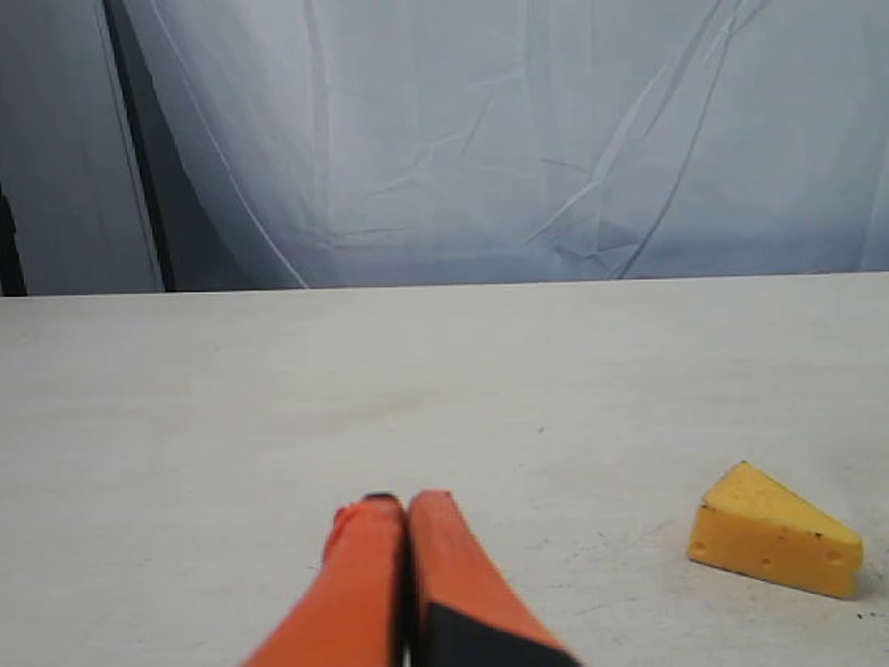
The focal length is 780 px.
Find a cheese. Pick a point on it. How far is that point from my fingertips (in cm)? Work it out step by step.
Where the fingertips would meet: pixel (406, 553), depth: about 12.0 cm
Cheese: pixel (759, 531), depth: about 35.7 cm
Forward = object depth - fingertip depth = 35.7 - 12.0 = 23.7 cm
Right of the fingertips: about 16.3 cm
Down from the fingertips: about 5.2 cm
Distance = sqrt(forward^2 + right^2 + down^2) = sqrt(23.7^2 + 16.3^2 + 5.2^2) = 29.2 cm
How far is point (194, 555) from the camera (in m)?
0.393
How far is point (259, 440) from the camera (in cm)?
47.8
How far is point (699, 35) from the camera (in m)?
0.635
